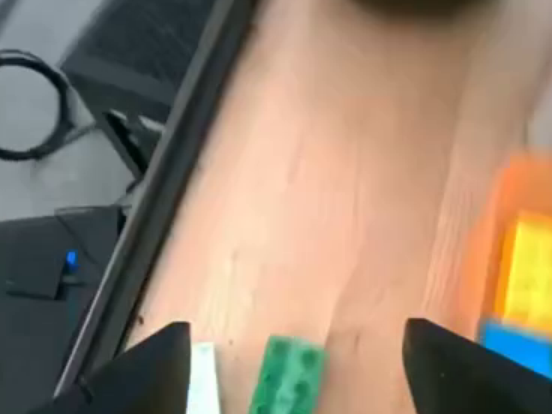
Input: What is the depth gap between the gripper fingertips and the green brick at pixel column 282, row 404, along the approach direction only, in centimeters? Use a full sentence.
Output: Moving straight along its axis, the tool tip reaches the level of the green brick at pixel column 282, row 404 after 10.8 cm.
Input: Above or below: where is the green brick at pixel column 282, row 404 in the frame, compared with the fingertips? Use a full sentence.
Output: In the frame, the green brick at pixel column 282, row 404 is below the fingertips.
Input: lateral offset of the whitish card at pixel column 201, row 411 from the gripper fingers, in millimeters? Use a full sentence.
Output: The lateral shift required before the jaws line up with the whitish card at pixel column 201, row 411 is 36 mm to the left.
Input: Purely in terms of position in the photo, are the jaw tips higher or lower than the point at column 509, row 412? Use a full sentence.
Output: In the photo, the jaw tips appear higher than the point at column 509, row 412.
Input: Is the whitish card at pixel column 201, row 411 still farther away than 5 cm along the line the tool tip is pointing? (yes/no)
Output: yes
